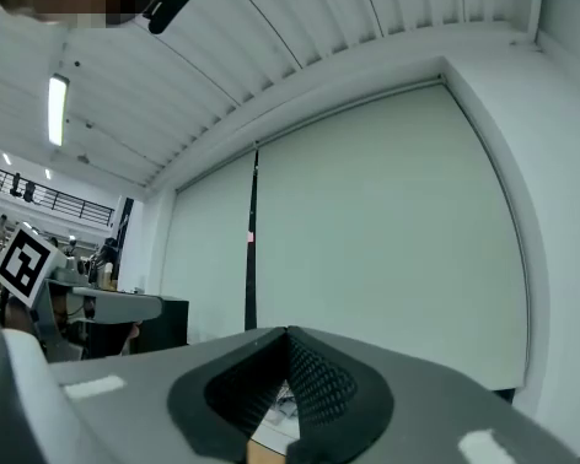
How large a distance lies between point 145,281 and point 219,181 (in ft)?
5.899

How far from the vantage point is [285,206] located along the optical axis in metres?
1.397

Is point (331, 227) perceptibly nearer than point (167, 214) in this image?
Yes

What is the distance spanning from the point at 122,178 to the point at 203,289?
2761mm

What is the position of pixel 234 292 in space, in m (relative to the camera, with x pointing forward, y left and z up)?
(1.477, 0.472, -0.514)

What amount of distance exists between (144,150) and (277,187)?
2160 millimetres

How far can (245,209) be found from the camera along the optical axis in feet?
5.404

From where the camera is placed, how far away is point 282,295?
4.074 ft

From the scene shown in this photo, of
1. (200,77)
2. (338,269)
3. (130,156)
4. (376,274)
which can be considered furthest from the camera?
(130,156)

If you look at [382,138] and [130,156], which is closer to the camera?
[382,138]

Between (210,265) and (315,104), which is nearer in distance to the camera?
(315,104)

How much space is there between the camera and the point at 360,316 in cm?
92.9

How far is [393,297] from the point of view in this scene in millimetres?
856

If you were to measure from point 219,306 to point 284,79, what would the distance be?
2113 millimetres

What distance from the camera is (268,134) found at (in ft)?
5.414

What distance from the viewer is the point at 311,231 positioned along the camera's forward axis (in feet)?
4.024

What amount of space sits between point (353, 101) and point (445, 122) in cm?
69.1

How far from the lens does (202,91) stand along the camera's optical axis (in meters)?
1.415

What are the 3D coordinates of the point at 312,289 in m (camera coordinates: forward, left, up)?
(1.128, -0.144, -0.360)

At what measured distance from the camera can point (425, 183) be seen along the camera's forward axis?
878 millimetres

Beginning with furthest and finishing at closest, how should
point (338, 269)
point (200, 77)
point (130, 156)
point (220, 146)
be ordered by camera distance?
point (130, 156)
point (220, 146)
point (200, 77)
point (338, 269)

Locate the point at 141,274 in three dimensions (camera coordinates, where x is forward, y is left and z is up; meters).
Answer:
(2.317, 2.248, -0.642)

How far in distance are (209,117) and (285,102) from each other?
958 millimetres
